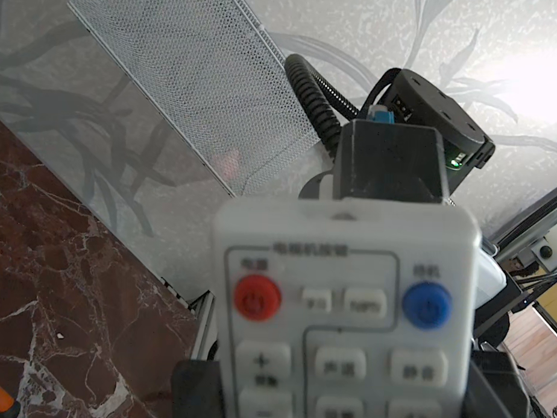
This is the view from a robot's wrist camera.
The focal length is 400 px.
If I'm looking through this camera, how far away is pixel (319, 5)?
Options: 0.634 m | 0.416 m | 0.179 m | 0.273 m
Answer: 0.634 m
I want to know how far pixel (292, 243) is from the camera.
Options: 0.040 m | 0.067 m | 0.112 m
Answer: 0.067 m
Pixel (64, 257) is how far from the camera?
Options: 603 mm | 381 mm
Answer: 603 mm
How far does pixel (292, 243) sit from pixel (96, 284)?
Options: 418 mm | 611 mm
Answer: 611 mm
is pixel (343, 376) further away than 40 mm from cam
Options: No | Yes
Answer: Yes
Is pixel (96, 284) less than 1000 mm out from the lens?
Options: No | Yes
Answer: Yes
